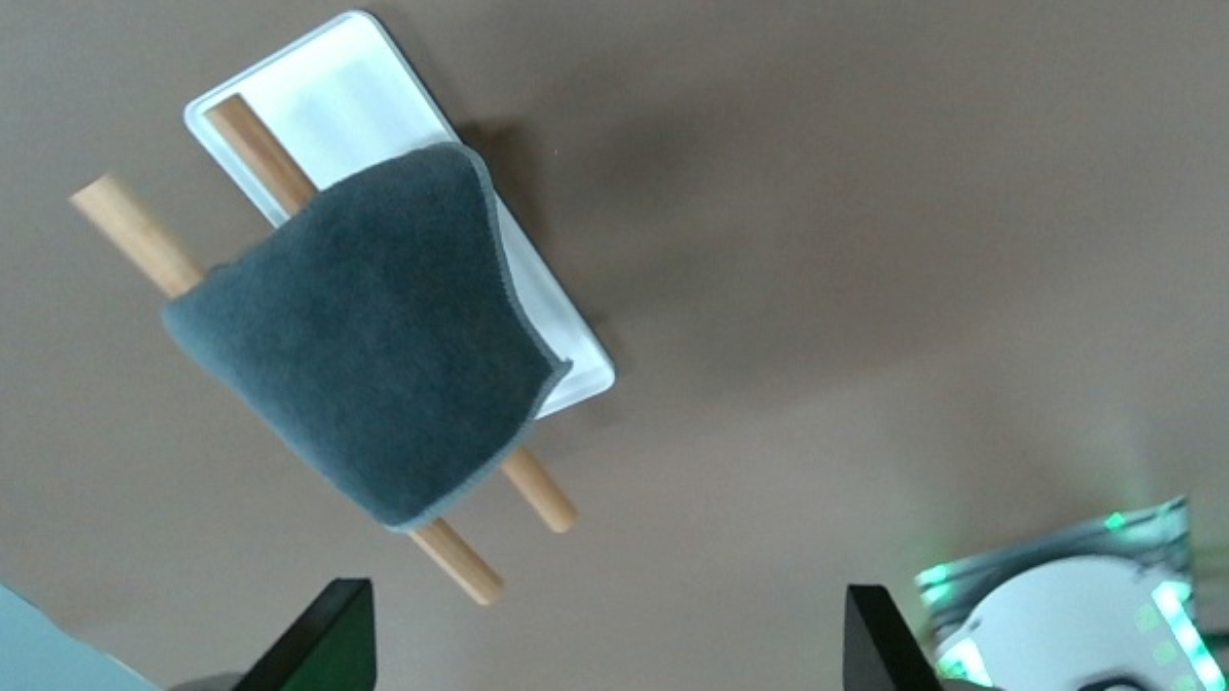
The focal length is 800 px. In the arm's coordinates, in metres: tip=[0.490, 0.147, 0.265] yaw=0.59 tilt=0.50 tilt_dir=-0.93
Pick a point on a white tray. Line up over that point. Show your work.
White tray: pixel (340, 97)
Where the gripper would land: (621, 113)
Offset right in the image ≈ -0.133 m
Offset up in the image ≈ 0.015 m
Image right, in the arm's axes = (cos(yaw), sin(yaw)) = (cos(0.59), sin(0.59)) = (0.831, 0.556)
Image up, in the arm's axes = (-sin(yaw), cos(yaw)) = (-0.556, 0.831)
Move = offset right × image right + offset up × image up = -0.133 × (0.831, 0.556) + 0.015 × (-0.556, 0.831) = (-0.119, -0.061) m
Goal = tip + move = (0.490, 0.147) + (-0.119, -0.061) = (0.371, 0.086) m
Distance to move = √((-0.119)² + (-0.061)²) = 0.134 m
Lined up before moving (within 0.02 m)? 0.134 ≥ 0.02, so no
